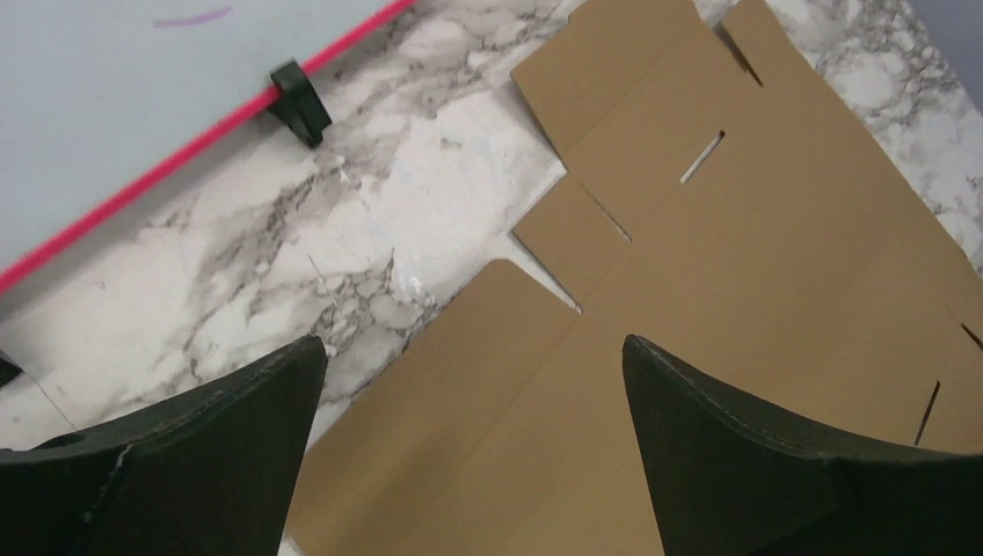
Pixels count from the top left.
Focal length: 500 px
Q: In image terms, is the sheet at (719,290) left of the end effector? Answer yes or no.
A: No
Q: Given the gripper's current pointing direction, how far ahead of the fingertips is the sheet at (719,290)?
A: That'd be 121 millimetres.
